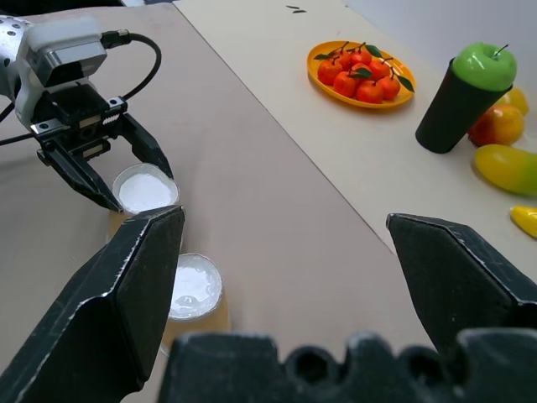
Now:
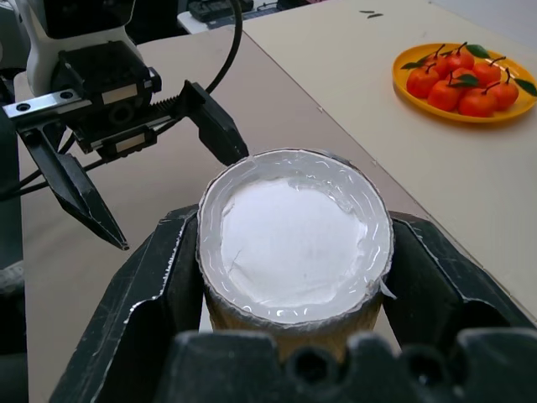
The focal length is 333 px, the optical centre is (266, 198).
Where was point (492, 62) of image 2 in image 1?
[383, 61]
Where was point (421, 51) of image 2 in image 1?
[331, 46]
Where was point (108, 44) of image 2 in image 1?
moved
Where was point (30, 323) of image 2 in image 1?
out of view
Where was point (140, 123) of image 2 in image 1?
moved
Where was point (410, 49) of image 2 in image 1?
[323, 44]
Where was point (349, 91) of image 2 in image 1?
[270, 74]
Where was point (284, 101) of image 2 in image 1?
[212, 77]
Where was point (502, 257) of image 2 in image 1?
[373, 207]
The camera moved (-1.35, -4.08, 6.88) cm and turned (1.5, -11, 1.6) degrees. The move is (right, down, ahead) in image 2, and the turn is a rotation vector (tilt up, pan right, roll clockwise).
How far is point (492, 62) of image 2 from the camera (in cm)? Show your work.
Match in image 1: (383, 61)
Lens distortion: small
Corrected for the turn = (383, 61) rotated by (-1.5, 11, -1.6) degrees = (455, 55)
Parallax in x = 455 - 492 = -37 px
Pixels from centre = 455 - 266 = 189 px
Depth = (focal length * move right - pixels from centre * move ahead) / parallax = (333 * (-1.35) - 189 * 6.88) / (-37) = (-449.55 - 1300.32) / (-37) = -1749.87 / (-37) = 47.3 cm
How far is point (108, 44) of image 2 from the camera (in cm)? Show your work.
Match in image 1: it moved, so can't triangulate
Depth ≈ 18.0 cm
